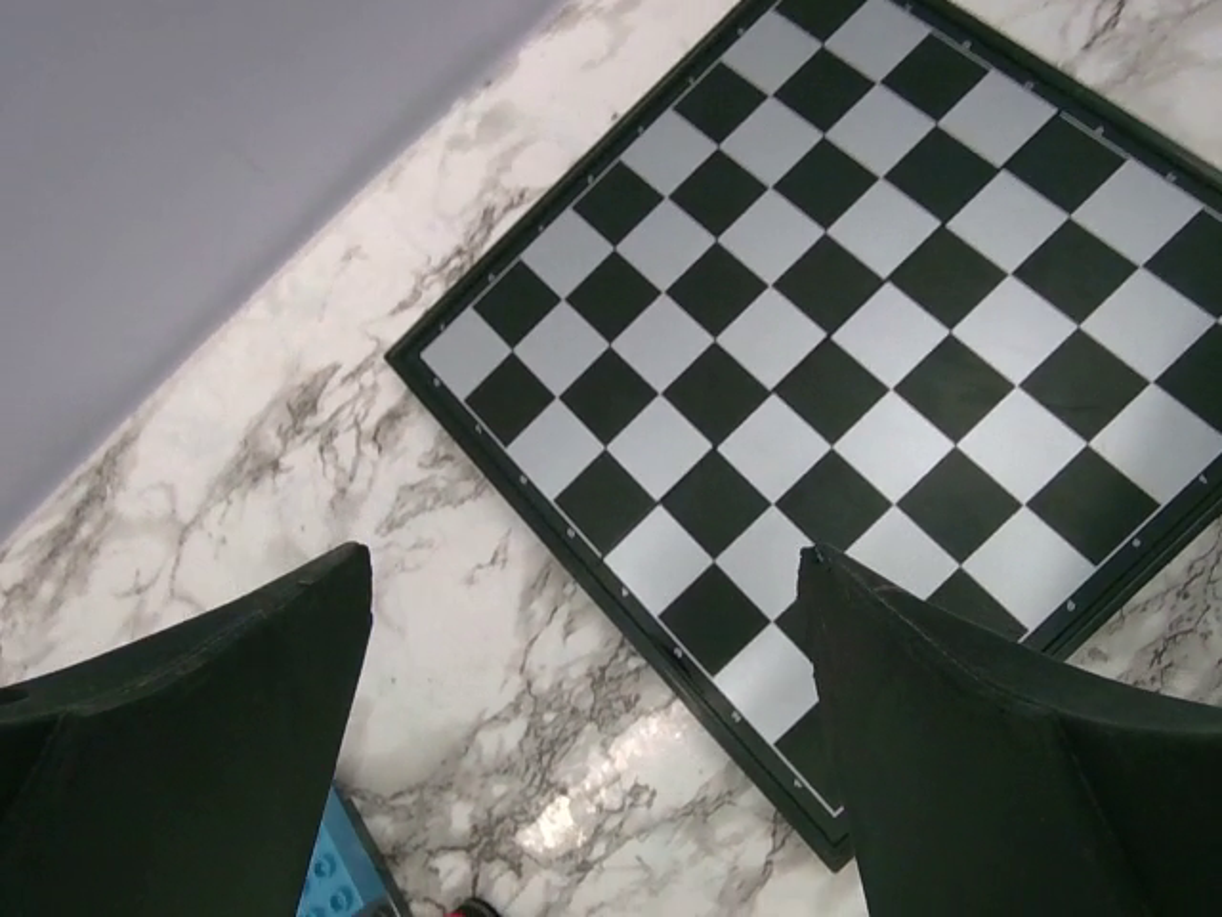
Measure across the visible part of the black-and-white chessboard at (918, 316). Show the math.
True size ≈ 31.4 cm
Opposite edges: (603, 609), (1130, 120)
Size in pixels = √((1130 - 603)² + (609 - 120)²) = 719 px
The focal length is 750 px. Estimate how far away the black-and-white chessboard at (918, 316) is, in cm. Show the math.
Distance = focal length · true size / size in pixels = 750 · 31.4 / 719 = 32.8 cm
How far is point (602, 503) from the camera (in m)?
0.346
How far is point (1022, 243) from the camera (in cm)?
32.2
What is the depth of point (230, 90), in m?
0.355
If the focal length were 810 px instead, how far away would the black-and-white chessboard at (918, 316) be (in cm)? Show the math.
Distance = focal length · true size / size in pixels = 810 · 31.4 / 719 = 35.4 cm
